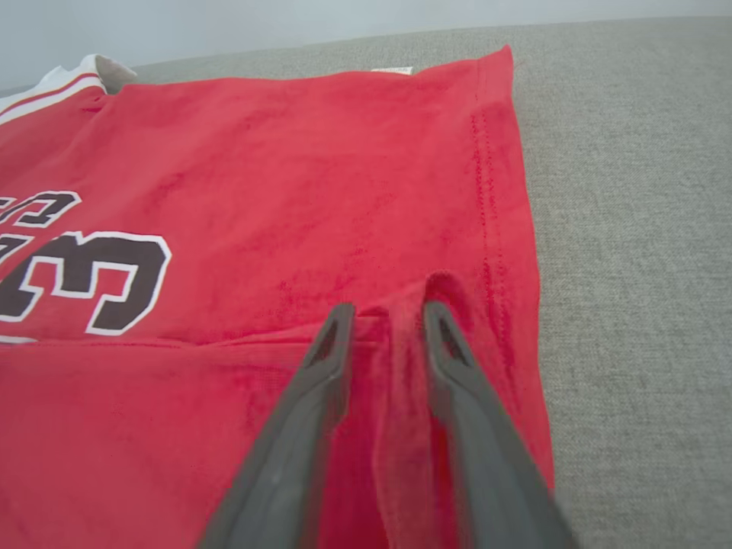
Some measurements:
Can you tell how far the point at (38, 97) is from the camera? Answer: approx. 28.3 centimeters
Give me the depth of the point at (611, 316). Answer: approx. 12.1 centimeters
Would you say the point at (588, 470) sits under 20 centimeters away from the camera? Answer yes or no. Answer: yes
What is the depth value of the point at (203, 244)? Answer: approx. 17.2 centimeters
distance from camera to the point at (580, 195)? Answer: approx. 15.2 centimeters
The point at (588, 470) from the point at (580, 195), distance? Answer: approx. 10.9 centimeters
